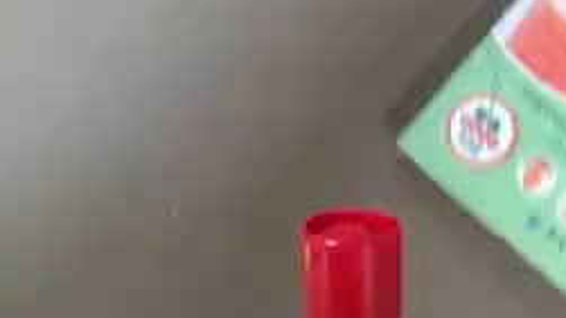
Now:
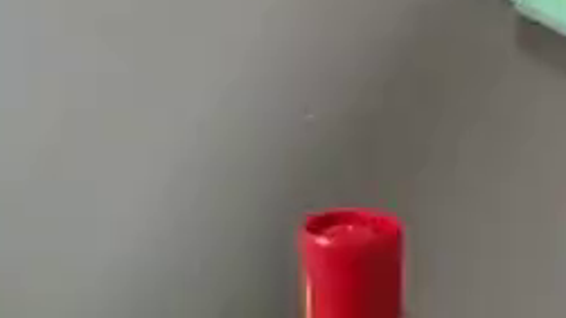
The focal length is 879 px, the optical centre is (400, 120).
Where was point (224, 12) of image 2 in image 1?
[85, 68]
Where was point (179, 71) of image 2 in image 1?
[32, 125]
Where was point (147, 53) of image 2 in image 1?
out of view
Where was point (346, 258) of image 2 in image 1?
moved
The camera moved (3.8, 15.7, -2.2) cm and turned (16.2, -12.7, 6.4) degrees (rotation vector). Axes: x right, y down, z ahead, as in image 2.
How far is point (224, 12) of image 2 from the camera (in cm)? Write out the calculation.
Match in image 1: (85, 68)
Lens distortion: small
With the camera's turn undone = (85, 68) rotated by (-16.2, 12.7, -6.4) degrees = (297, 341)
Parallax in y = 341 − 12 = 329 px
Pixels from centre = 341 − 120 = 221 px
Depth = (focal length × move down − pixels from centre × move ahead) / parallax = (879 × 15.7 − 221 × (-2.2)) / 329 = (13800.3 − (-486.2)) / 329 = 14286.5 / 329 = 43.4 cm
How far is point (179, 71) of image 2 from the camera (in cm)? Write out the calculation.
Match in image 1: (32, 125)
Lens distortion: small
With the camera's turn undone = (32, 125) rotated by (-16.2, 12.7, -6.4) degrees = (250, 403)
Parallax in y = 403 − 71 = 332 px
Pixels from centre = 403 − 120 = 283 px
Depth = (focal length × move down − pixels from centre × move ahead) / parallax = (879 × 15.7 − 283 × (-2.2)) / 332 = (13800.3 − (-622.6)) / 332 = 14422.9 / 332 = 43.4 cm
